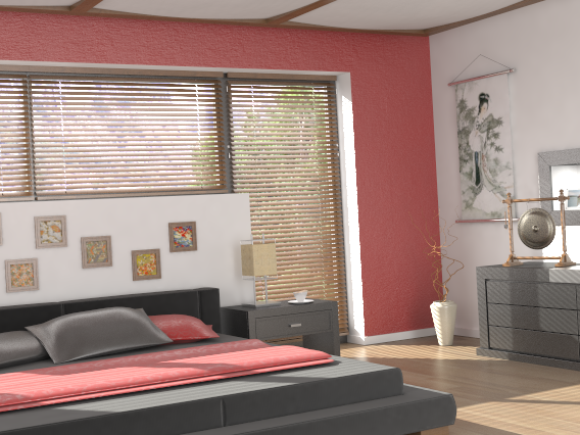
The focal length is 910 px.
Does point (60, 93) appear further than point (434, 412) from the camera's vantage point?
Yes

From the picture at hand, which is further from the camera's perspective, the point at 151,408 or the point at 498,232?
the point at 498,232

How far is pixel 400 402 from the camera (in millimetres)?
3980

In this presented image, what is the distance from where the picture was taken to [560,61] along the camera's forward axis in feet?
20.6

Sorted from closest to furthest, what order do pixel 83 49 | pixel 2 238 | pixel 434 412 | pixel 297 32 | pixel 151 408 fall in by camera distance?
pixel 151 408 → pixel 434 412 → pixel 2 238 → pixel 83 49 → pixel 297 32

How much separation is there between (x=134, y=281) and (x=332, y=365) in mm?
2046

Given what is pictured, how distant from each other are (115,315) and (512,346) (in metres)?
2.62

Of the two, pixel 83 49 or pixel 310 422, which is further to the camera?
pixel 83 49

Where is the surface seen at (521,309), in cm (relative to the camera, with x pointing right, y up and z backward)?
(149, -60, -593)

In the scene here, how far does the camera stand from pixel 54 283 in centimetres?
565

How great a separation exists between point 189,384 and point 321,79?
3621mm

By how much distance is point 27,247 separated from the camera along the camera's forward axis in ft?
18.2

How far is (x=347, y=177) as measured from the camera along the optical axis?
23.3 ft

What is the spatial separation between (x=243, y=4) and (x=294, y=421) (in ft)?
9.13

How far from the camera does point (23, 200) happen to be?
582cm

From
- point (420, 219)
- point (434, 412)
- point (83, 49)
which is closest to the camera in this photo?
point (434, 412)

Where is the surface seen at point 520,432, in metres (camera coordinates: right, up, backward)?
(1.03, -0.96, -4.12)

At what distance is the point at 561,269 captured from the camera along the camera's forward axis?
5643 mm

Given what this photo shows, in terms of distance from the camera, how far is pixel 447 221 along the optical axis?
24.0 feet

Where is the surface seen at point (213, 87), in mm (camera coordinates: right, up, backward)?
(-554, 947, -6565)

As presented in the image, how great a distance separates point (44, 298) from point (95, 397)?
1.99 metres

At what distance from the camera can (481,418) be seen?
443 cm

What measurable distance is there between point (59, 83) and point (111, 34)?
0.48m
